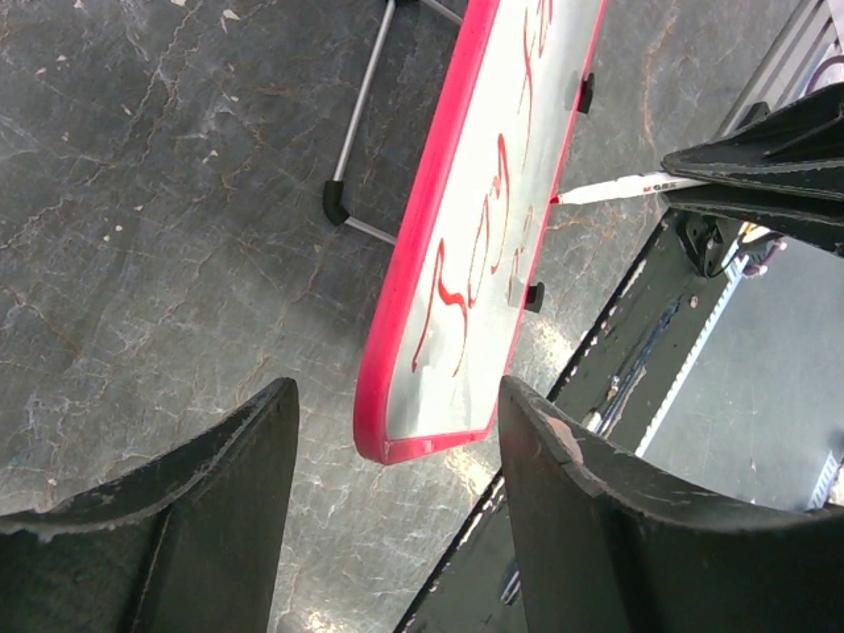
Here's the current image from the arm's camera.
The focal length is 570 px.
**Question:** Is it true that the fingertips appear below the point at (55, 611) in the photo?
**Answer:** No.

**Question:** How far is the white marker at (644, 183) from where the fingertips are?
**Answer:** 0.182 m.

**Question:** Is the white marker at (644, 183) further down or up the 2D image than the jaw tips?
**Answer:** Up.

